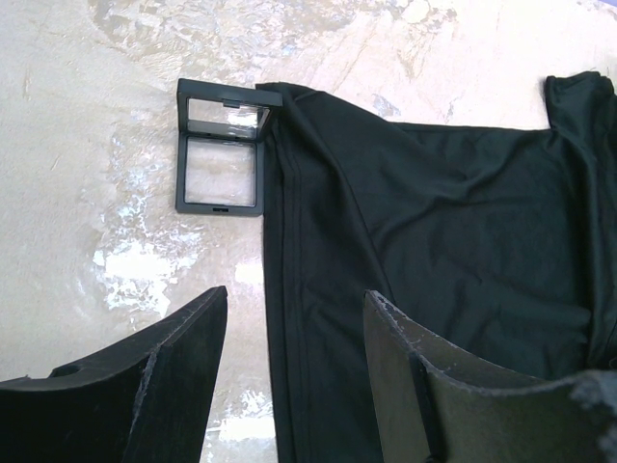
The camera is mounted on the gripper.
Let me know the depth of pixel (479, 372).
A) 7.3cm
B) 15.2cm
A) 7.3cm
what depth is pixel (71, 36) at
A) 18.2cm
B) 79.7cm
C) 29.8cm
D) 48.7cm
C) 29.8cm
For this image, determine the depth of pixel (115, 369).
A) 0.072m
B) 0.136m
A) 0.072m
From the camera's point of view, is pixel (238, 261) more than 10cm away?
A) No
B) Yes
B) Yes
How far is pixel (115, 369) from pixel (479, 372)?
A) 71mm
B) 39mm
A) 71mm
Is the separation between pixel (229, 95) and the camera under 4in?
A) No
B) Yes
A) No
